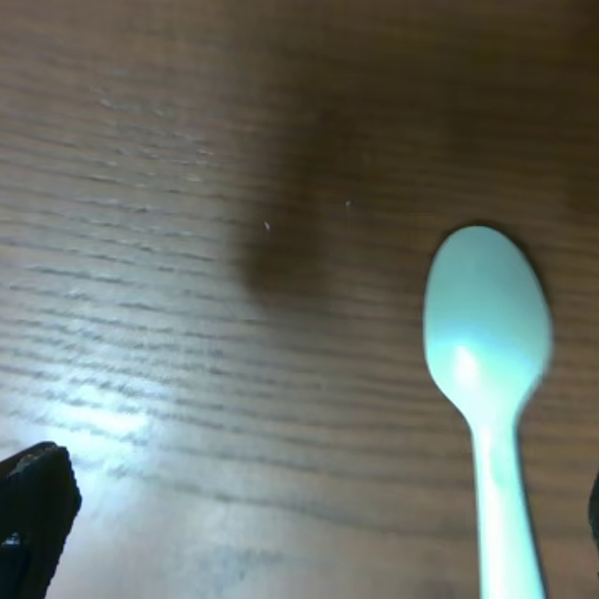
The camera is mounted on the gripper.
fingers to the spoon located at (x=486, y=316) how far
Use a full sentence.
The separation between the fingertips and the spoon located at (x=486, y=316) measures 7.1 cm.
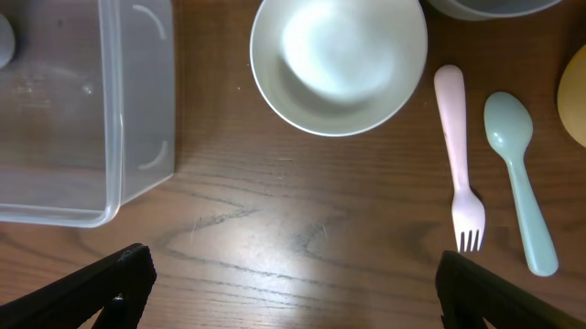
fingers to the white bowl located at (x=339, y=49) how far
Use a full sentence.
The separation between the fingertips and the white bowl located at (x=339, y=49) measures 19.9 cm.
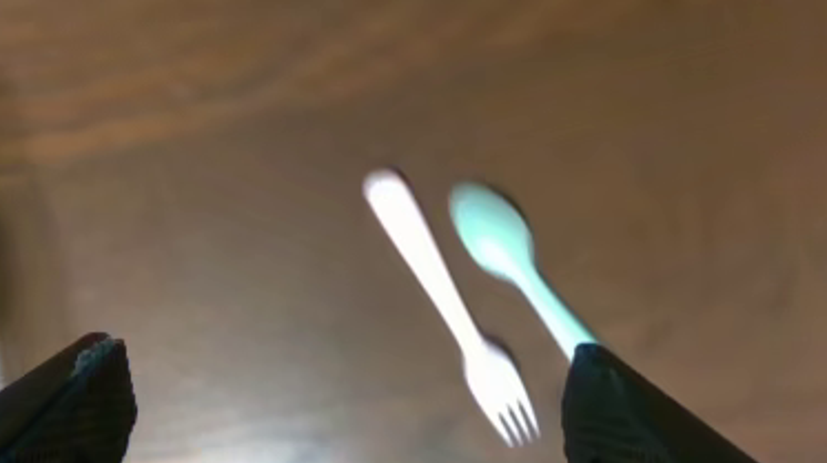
fingers to the spoon located at (x=493, y=233) how far
Use a full sentence.
The separation between the fingertips and the spoon located at (x=493, y=233) measures 30.0 cm.
